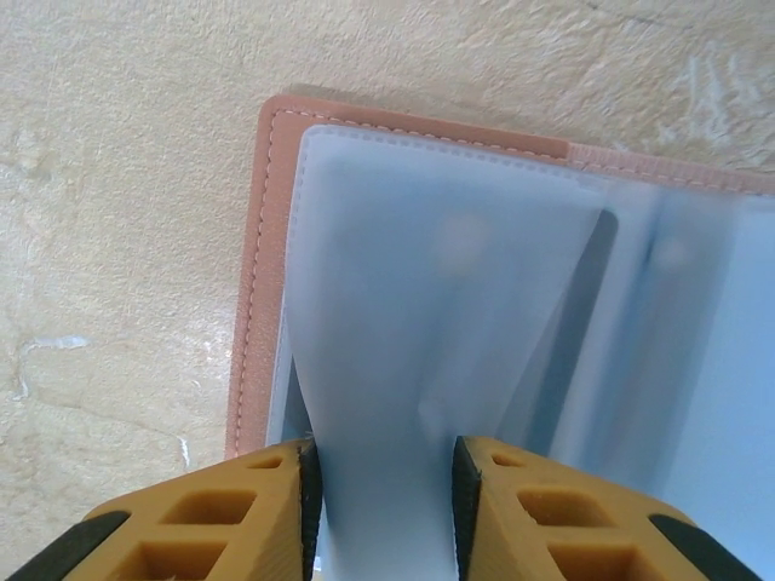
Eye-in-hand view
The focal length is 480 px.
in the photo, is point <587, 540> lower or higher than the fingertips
Lower.

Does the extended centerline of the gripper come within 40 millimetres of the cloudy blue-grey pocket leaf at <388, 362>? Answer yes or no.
Yes

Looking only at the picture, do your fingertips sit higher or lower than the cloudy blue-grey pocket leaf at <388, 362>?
Lower.

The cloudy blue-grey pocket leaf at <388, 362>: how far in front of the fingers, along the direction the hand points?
Approximately 1.0 centimetres.

